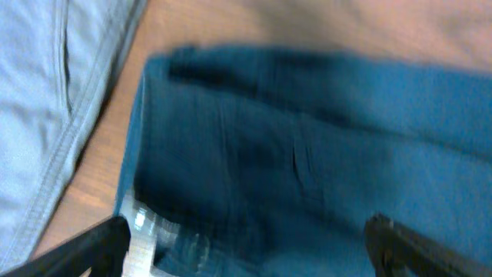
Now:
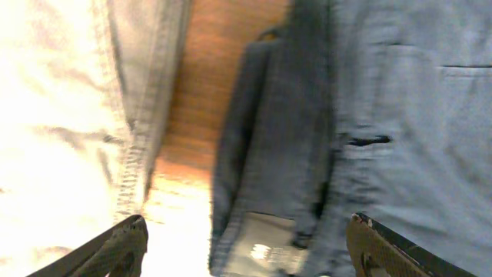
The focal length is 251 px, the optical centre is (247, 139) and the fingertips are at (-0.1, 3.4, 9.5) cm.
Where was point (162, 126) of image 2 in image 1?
[94, 112]
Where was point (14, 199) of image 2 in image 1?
out of view
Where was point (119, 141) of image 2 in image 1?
[58, 119]
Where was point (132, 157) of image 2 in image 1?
[67, 132]
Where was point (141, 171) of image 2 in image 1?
[73, 145]
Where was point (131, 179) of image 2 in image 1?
[63, 150]
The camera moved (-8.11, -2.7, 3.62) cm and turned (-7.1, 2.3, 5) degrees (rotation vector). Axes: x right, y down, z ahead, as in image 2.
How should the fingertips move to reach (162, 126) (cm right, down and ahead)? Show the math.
In image 1: (94, 112)
Lens distortion: small
Without the rotation = (94, 112) rotated by (7.1, -2.3, -5) degrees = (74, 93)
Shift in x = 74 − 162 = -88 px
Pixels from centre = 74 − 247 = -173 px
Depth = (focal length × move right − pixels from centre × move ahead) / shift = (251 × (-8.11) − (-173) × 3.62) / (-88) = (-2035.61 − (-626.26)) / (-88) = -1409.35 / (-88) = 16.0 cm
Right of the camera = (x − centre x) × depth / focal length = (162 − 247) × 16.0 / 251 = -5.4 cm
Down from the camera = (y − centre y) × depth / focal length = (126 − 139) × 16.0 / 251 = -0.8 cm
From the fingertips = (right, down, depth) − fingertips = (-5.4, -0.8, 16.0) − (-0.1, 3.4, 9.5) = (-5.3, -4.2, 6.5) cm
Between the fingers? no
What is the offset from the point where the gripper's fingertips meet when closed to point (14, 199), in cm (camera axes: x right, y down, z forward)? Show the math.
In image 1: out of view, so can't triangulate
Depth by eye ≈ 14.0 cm
Right of the camera ≈ -13.2 cm
Down from the camera ≈ 3.4 cm
From the fingertips = (right, down, depth) − fingertips = (-13.2, 3.4, 14.0) − (-0.1, 3.4, 9.5) = (-13.1, 0.0, 4.5) cm
Between the fingers? no
